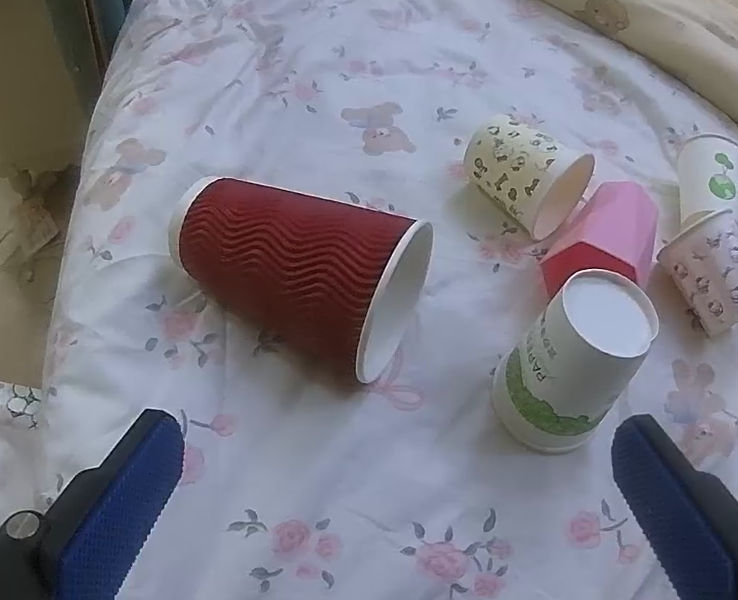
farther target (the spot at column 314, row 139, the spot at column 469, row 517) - The spot at column 314, row 139
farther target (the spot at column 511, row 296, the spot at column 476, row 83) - The spot at column 476, row 83
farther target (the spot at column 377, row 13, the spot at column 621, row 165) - The spot at column 377, row 13
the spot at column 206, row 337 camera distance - 27.0cm
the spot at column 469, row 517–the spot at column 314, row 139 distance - 28.0cm
